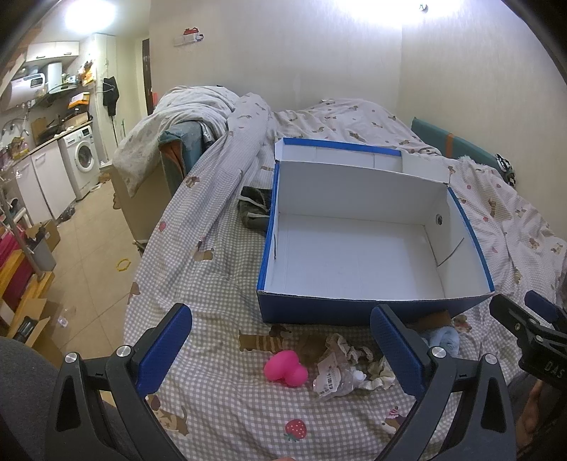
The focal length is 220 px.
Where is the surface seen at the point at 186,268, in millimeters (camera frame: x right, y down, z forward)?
(-170, 49, 365)

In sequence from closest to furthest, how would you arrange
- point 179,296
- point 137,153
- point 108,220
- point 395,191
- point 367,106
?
1. point 179,296
2. point 395,191
3. point 137,153
4. point 367,106
5. point 108,220

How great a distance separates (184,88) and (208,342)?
127.8 centimetres

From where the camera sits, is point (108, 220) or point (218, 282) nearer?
point (218, 282)

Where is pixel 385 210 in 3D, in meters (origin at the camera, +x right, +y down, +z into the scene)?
(0.210, -0.063, 0.401)

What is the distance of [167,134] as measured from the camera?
17.67 inches

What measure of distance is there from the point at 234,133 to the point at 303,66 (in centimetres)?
119.9

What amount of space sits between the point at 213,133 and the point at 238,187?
10.92 inches

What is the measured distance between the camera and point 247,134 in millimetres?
762

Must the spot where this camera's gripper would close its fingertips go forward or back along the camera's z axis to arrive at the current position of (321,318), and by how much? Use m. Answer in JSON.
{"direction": "forward", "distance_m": 0.132}

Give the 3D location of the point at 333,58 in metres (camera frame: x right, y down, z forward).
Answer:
(0.418, -1.473, 1.263)

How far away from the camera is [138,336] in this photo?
0.267 meters

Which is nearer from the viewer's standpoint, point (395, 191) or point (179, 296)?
point (179, 296)

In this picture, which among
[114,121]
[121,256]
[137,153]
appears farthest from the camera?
[114,121]

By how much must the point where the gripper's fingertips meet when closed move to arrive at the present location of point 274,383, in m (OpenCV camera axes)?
(-0.008, 0.133, 0.088)

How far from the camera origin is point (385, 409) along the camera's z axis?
0.582 feet

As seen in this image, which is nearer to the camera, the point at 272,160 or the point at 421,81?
the point at 272,160

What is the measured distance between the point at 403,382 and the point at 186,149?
0.609 meters

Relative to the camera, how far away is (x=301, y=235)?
1.334 feet

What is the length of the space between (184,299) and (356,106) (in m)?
1.485

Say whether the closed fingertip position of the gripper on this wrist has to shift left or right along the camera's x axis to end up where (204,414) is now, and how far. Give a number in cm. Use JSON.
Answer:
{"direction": "left", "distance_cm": 8.4}

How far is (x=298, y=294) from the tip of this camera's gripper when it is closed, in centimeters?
21.0

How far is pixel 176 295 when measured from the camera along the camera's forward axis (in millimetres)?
330

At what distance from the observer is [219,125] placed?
2.231ft

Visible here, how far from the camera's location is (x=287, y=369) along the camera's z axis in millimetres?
217

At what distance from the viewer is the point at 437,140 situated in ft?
3.593

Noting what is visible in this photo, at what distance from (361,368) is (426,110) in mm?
1873
